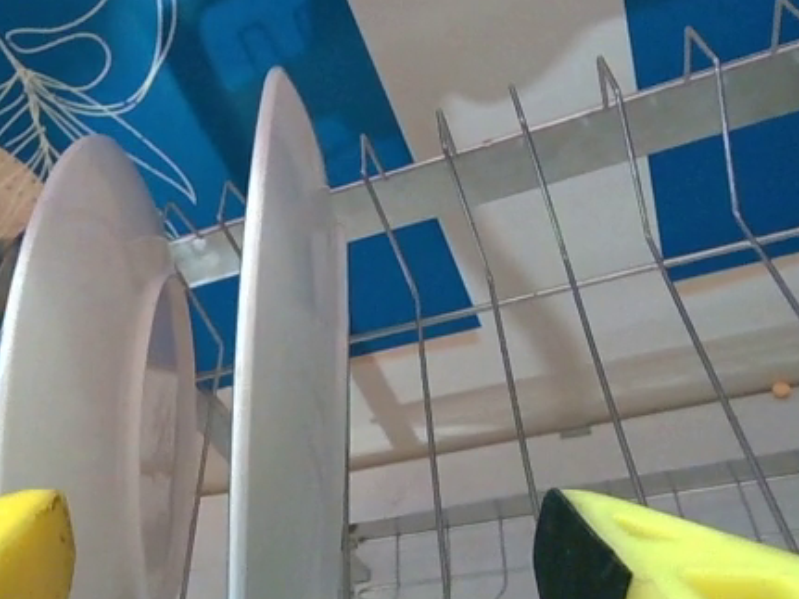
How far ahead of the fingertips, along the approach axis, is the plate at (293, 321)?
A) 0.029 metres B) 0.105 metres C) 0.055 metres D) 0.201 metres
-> C) 0.055 metres
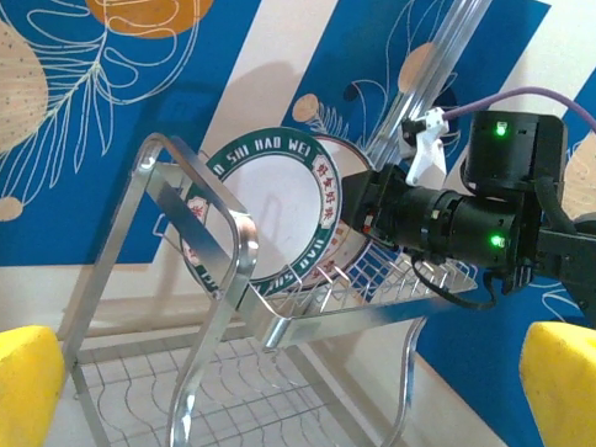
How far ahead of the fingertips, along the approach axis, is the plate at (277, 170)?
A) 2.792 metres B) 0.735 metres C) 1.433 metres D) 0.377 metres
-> D) 0.377 metres
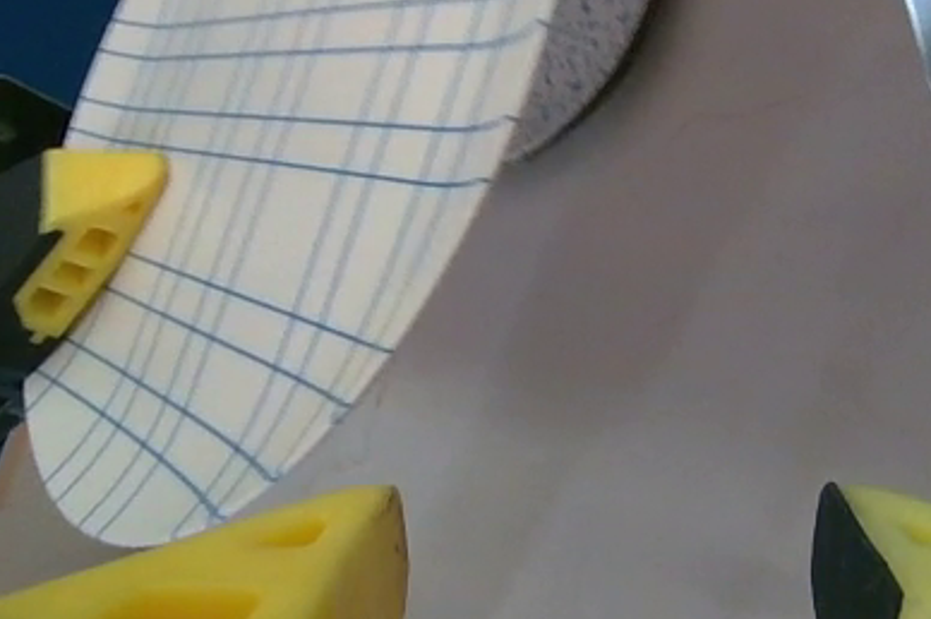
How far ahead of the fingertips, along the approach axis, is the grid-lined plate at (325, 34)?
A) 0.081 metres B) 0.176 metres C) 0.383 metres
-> B) 0.176 metres
